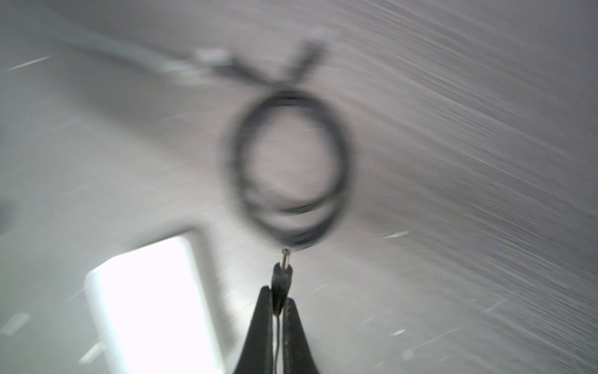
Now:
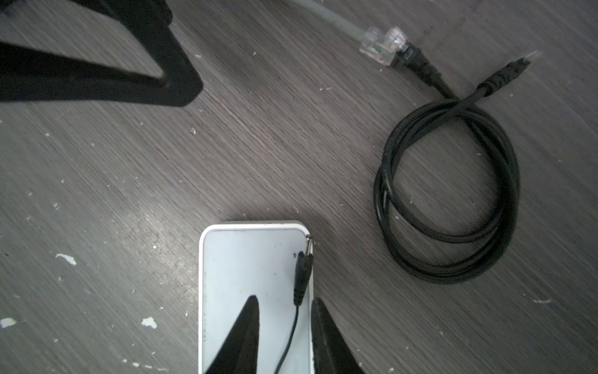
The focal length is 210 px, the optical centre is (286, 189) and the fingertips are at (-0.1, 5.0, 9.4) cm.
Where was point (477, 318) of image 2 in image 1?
[349, 265]
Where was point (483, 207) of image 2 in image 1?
[332, 172]
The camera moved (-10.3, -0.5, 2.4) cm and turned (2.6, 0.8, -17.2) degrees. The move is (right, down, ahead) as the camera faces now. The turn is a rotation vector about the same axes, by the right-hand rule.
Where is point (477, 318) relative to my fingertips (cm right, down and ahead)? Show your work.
Same point in image 1: (349, 265)
Lens distortion: small
Corrected for the turn = (349, 265) rotated by (-2.6, -0.8, 17.2) degrees = (320, 291)
Disparity in x = 320 - 477 = -157 px
Pixels from centre = 320 - 286 = 34 px
Depth = (focal length * move right - pixels from centre * move ahead) / disparity = (210 * (-10.3) - 34 * 2.4) / (-157) = (-2163 - 81.6) / (-157) = -2244.6 / (-157) = 14.3 cm
Right of the camera ~ 13.1 cm
Down from the camera ~ 8.3 cm
Offset = (right, down, depth) - fingertips = (13.1, 8.3, 14.3) - (-0.1, 5.0, 9.4) = (13.2, 3.3, 4.9) cm
Between the fingers? no
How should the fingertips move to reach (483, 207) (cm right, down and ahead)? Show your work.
Same point in image 1: (332, 172)
Lens distortion: small
Corrected for the turn = (332, 172) rotated by (-2.6, -0.8, 17.2) degrees = (330, 195)
Disparity in x = 330 - 483 = -153 px
Pixels from centre = 330 - 286 = 44 px
Depth = (focal length * move right - pixels from centre * move ahead) / disparity = (210 * (-10.3) - 44 * 2.4) / (-153) = (-2163 - 105.6) / (-153) = -2268.6 / (-153) = 14.8 cm
Right of the camera = (x - centre x) * depth / focal length = (483 - 286) * 14.8 / 210 = 13.9 cm
Down from the camera = (y - centre y) * depth / focal length = (207 - 189) * 14.8 / 210 = 1.3 cm
Offset = (right, down, depth) - fingertips = (13.9, 1.3, 14.8) - (-0.1, 5.0, 9.4) = (14.0, -3.7, 5.4) cm
Between the fingers? no
